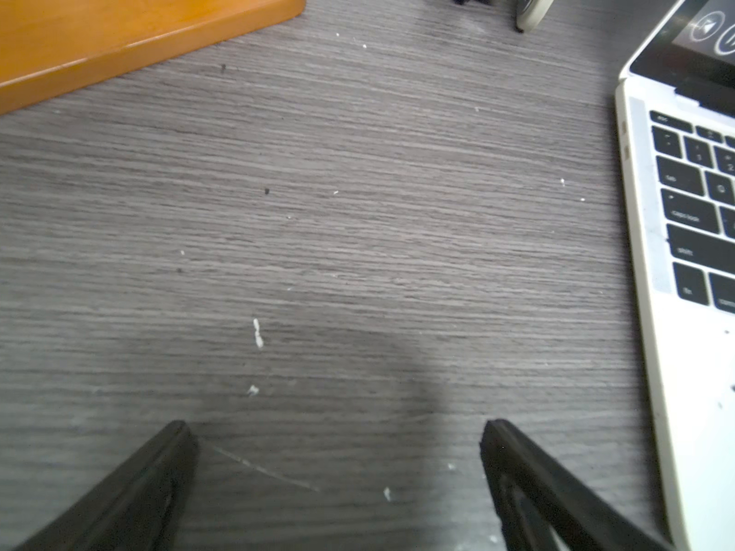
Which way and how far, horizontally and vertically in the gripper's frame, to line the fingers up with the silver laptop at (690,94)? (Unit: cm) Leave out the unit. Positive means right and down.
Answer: [19.9, -9.0]
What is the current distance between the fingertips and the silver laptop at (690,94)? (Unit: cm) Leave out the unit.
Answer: 25.4
